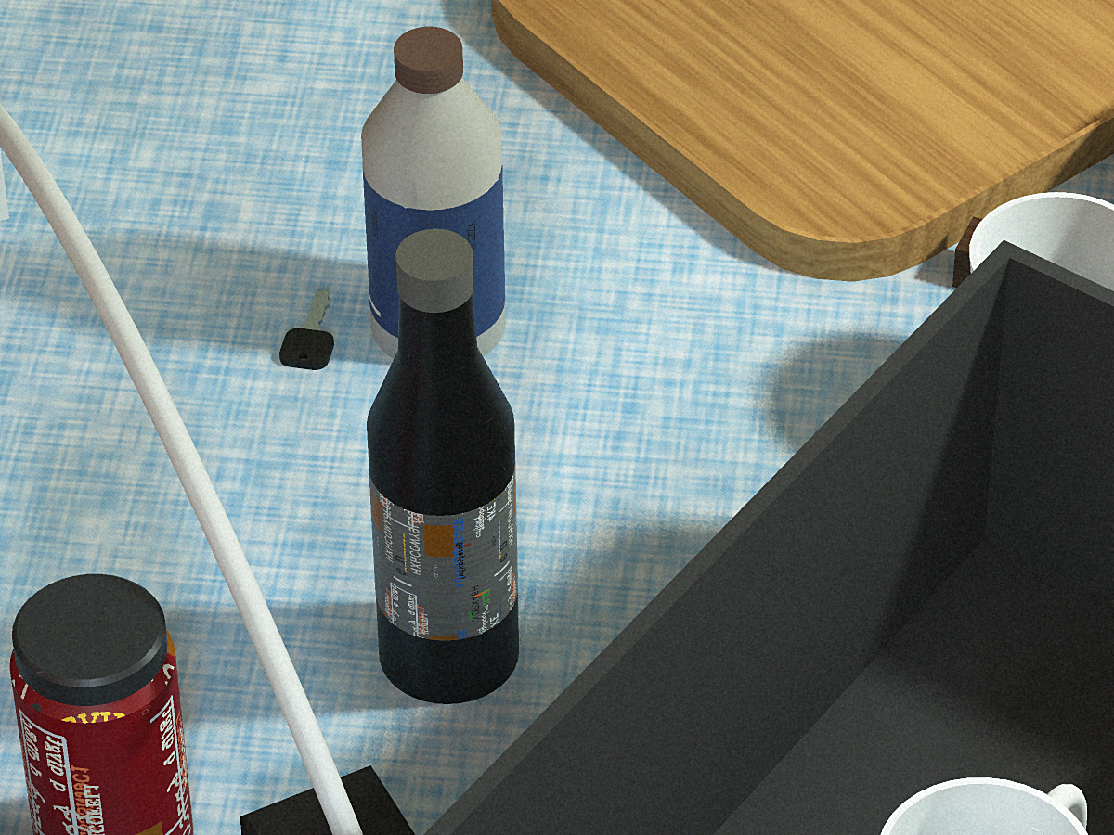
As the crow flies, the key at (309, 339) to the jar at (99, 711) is 1.2 ft.
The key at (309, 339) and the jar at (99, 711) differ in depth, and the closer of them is the jar.
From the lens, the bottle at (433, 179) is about 6.3 ft away.
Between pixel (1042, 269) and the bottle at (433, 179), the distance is 0.9 ft.
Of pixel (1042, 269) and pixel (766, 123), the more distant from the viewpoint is pixel (766, 123).
